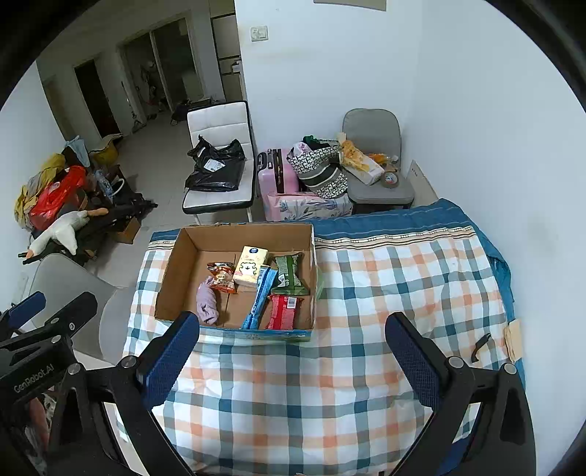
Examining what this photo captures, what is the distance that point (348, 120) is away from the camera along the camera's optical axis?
1105mm

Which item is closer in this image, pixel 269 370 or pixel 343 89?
pixel 269 370

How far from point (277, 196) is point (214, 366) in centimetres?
96.1

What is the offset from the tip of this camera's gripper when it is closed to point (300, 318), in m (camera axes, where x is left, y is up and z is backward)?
(-0.019, -0.122, -0.347)

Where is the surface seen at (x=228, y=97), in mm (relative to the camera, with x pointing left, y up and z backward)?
(960, 2257, -2853)

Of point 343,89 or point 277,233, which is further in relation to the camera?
point 343,89

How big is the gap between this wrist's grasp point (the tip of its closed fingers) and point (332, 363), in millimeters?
360

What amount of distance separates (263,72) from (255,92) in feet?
0.445

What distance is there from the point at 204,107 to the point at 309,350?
1.318 metres

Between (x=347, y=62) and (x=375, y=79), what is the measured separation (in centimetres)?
17.6

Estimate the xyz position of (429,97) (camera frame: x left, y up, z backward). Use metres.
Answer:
(-0.658, 0.704, -0.761)

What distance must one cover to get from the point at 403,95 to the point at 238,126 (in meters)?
0.967

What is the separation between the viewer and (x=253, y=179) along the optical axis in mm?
1222

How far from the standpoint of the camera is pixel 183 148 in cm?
223.2

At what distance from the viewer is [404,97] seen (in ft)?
3.129

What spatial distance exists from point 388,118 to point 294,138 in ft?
1.898

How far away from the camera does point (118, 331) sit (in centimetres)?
71.5

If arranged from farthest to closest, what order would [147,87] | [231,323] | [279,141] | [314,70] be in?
[147,87]
[279,141]
[314,70]
[231,323]

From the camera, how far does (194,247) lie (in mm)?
573

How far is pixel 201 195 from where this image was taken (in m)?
1.173

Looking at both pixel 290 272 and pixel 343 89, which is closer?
pixel 290 272

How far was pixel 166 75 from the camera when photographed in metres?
2.489

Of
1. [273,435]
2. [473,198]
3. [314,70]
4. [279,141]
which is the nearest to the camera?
[273,435]

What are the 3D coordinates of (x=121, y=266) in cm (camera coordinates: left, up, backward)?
(129.6, -15.7, -137.7)

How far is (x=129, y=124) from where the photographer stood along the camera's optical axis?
105.35 inches

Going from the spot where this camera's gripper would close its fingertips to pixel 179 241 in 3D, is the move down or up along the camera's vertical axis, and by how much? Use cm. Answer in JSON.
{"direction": "up", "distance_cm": 4.7}

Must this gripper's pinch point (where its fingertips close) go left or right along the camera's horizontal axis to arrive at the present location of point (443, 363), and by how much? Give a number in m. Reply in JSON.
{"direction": "right", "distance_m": 0.056}
